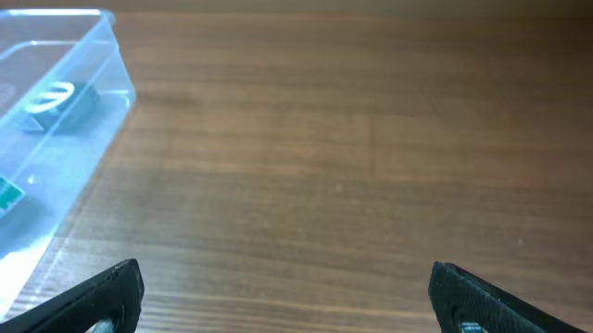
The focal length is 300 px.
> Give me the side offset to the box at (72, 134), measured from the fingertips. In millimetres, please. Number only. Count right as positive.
-198
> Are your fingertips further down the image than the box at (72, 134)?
yes
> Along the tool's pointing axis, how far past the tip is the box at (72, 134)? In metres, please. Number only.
0.179
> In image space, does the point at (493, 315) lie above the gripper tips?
no
